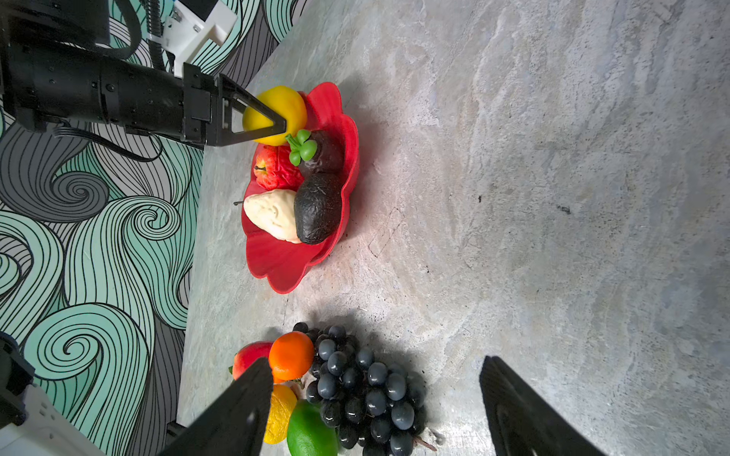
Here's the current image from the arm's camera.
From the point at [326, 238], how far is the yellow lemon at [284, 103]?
They're about 6.3 in apart.
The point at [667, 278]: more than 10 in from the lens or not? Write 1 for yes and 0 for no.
0
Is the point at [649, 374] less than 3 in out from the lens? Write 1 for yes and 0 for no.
0
